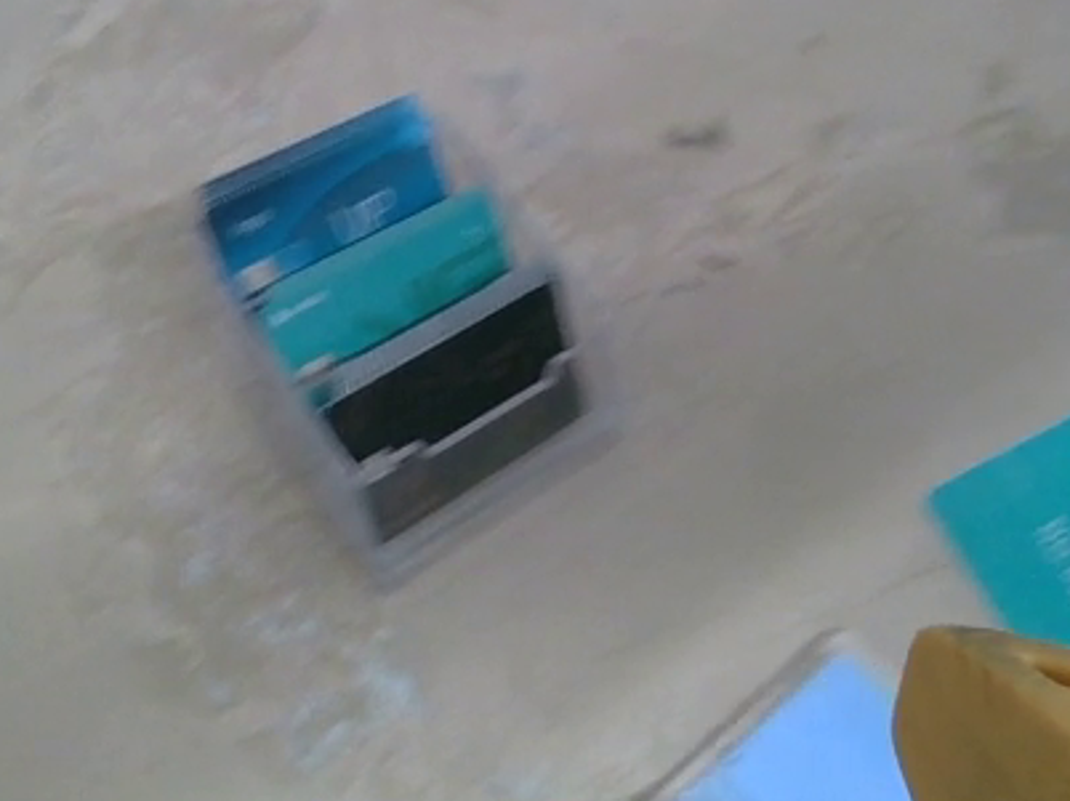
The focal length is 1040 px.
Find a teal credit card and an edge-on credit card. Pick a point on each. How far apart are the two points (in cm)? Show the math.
Teal credit card: pixel (331, 310), depth ≈ 33.6 cm
Edge-on credit card: pixel (368, 174), depth ≈ 35.6 cm
Difference across the image ≈ 4.8 cm
Depth difference = 35.6 - 33.6 = 2.0 cm
Distance = √(difference across the image² + depth difference²) = √(4.8² + 2.0²) = 5.2 cm
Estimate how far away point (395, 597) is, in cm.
33.2
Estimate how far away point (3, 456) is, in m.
0.36
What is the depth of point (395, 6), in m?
0.52
